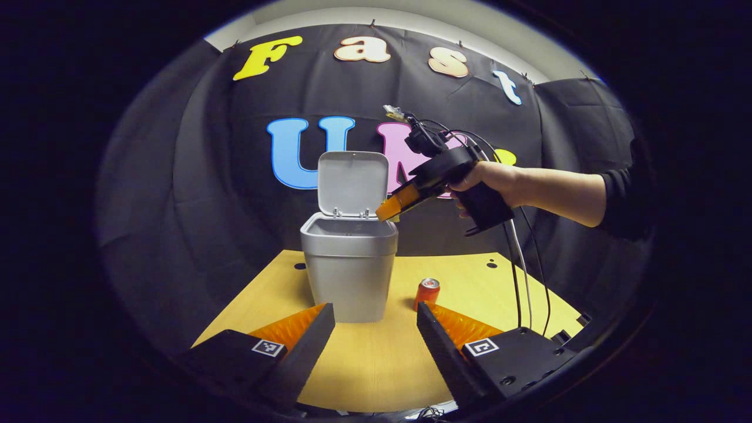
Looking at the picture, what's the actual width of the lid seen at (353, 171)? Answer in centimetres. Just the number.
18.8
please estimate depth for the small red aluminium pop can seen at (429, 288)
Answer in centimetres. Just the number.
44.3
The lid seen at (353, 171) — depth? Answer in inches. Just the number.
18.9
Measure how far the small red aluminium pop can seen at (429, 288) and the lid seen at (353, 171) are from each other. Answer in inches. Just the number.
15.9
